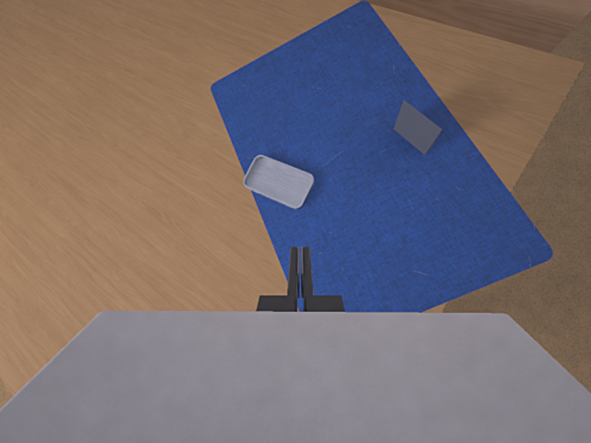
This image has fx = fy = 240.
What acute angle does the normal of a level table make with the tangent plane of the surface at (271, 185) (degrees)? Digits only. 90
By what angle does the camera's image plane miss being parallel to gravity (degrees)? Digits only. 74
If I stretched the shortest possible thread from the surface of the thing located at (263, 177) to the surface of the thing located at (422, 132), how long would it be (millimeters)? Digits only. 156
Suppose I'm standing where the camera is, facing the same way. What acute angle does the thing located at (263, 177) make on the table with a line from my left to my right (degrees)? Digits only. 27
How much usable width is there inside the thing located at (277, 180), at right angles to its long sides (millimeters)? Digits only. 60
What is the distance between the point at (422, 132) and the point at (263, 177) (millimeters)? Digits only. 259
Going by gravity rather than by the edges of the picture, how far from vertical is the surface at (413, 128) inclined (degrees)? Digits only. 0
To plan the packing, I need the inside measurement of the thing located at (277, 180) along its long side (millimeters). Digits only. 113
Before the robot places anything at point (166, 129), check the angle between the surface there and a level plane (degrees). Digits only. 0
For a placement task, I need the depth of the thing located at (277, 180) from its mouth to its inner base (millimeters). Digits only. 10
